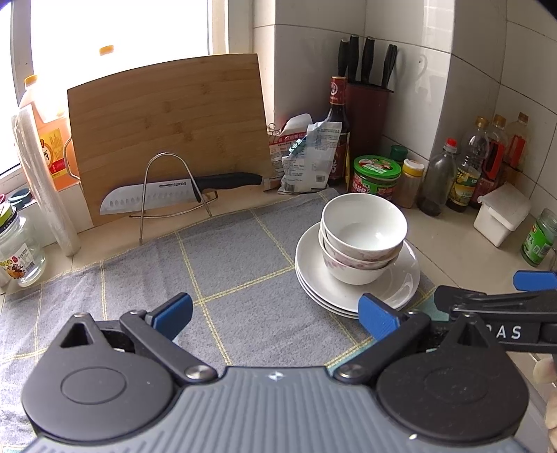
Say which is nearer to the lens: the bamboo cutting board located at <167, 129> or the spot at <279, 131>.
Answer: The bamboo cutting board located at <167, 129>.
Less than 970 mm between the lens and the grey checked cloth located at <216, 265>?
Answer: Yep.
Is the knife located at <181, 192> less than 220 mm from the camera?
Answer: Nope.
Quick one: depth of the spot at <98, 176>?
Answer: 357 mm.
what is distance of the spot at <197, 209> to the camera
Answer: 495 mm or so.
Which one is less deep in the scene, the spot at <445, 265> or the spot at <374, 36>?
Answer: the spot at <445, 265>
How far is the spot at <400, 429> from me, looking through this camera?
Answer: It's 35 mm away.
